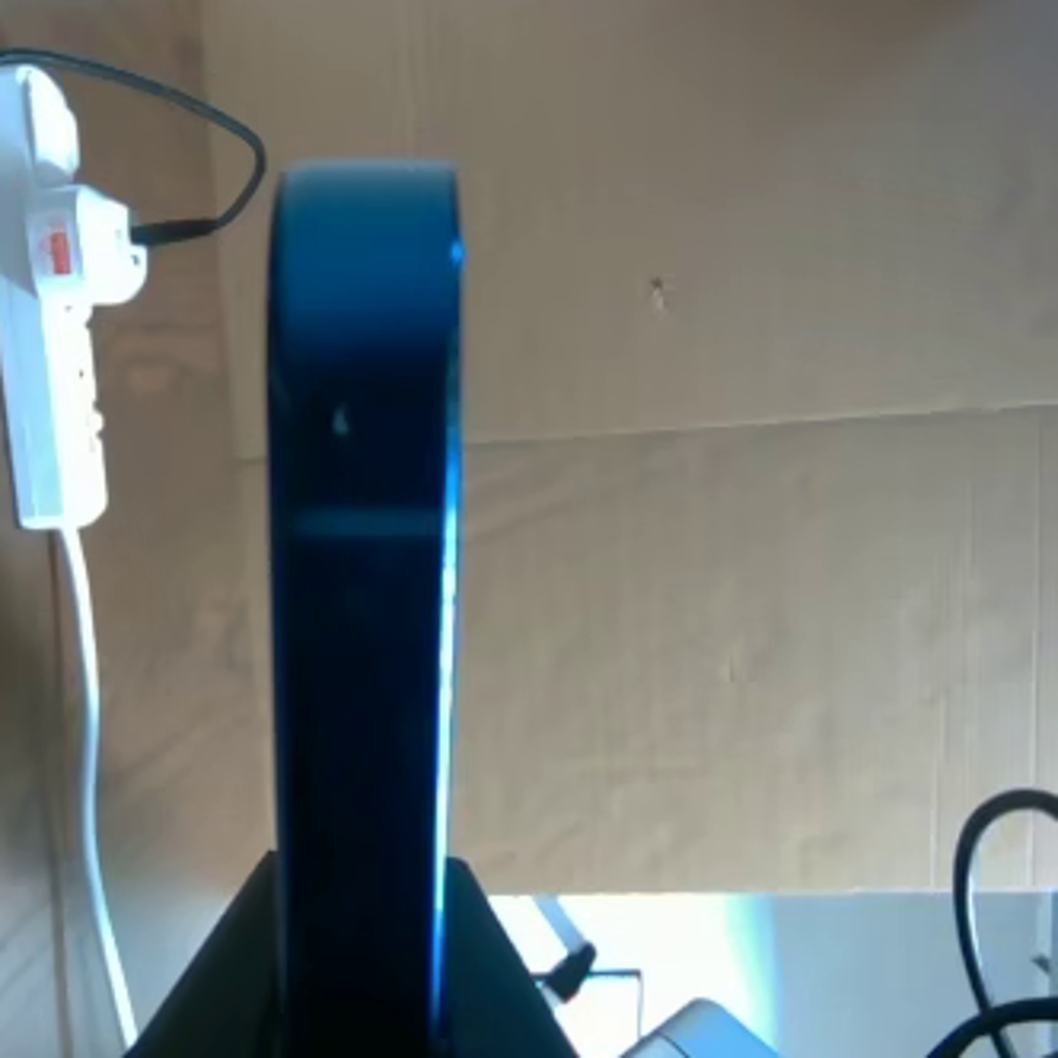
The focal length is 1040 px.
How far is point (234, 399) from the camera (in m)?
0.91
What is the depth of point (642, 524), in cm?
88.4
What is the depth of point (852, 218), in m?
0.82
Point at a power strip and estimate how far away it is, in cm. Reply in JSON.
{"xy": [68, 269], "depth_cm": 44.6}
